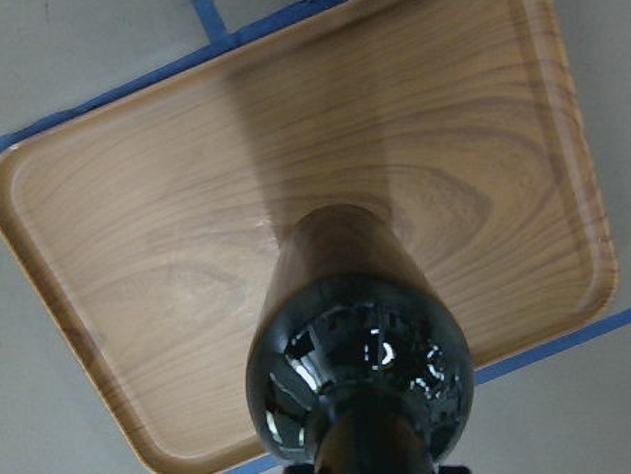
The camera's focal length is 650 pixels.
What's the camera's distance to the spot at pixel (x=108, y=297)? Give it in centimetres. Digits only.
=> 36.8
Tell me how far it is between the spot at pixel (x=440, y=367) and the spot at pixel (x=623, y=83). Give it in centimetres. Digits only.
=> 24.8
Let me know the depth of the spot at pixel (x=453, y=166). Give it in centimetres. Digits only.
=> 36.3
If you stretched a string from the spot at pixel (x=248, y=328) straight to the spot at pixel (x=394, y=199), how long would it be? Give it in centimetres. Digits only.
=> 11.3
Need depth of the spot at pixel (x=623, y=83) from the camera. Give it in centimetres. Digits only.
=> 36.1
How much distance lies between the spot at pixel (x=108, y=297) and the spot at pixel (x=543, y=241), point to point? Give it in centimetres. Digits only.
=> 25.2
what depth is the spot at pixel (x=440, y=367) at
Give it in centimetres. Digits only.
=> 19.1
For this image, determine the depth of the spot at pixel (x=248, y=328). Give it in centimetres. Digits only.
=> 38.2
